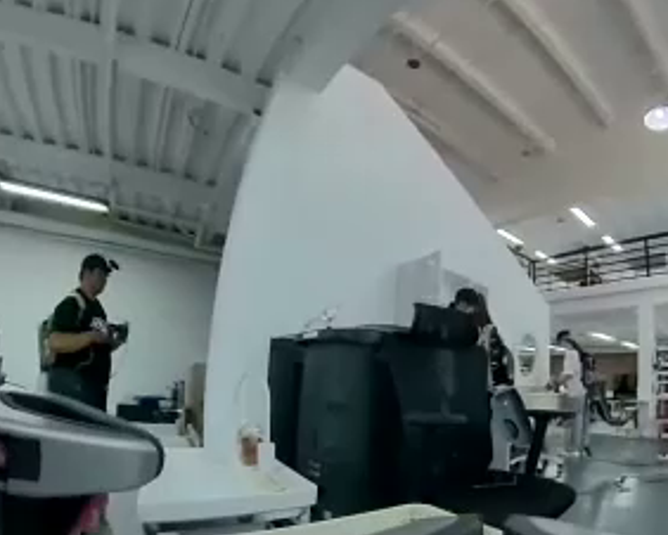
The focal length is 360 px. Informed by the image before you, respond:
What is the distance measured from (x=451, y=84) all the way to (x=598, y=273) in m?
4.409

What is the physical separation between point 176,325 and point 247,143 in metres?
2.781

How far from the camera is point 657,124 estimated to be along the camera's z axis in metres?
3.682

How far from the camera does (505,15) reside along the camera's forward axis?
4594 mm

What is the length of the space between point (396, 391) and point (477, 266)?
9.255 ft

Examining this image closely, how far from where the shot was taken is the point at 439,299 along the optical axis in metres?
2.812

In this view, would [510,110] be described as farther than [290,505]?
Yes

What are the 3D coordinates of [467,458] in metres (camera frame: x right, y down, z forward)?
(0.486, 0.762, 1.229)

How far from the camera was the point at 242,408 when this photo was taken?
5.385 feet

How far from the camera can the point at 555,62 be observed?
493.1cm

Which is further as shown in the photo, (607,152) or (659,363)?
(607,152)

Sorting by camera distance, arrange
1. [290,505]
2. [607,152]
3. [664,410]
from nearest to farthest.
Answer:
[290,505]
[664,410]
[607,152]

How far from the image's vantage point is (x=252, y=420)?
5.314 feet

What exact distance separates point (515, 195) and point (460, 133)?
5.752 ft

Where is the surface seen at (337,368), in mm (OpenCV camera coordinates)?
(1, 412, 1508)

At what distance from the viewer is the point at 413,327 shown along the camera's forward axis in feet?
4.458

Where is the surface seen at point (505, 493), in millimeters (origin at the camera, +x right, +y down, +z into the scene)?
(511, 748, 929)

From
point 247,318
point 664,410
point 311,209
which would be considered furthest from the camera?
point 664,410

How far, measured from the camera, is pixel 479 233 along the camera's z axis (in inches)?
150.56

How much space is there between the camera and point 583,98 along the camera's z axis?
5.268 m

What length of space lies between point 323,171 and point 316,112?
0.897m

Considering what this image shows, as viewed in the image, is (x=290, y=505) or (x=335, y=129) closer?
(x=290, y=505)

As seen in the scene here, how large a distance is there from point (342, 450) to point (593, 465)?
299.9cm
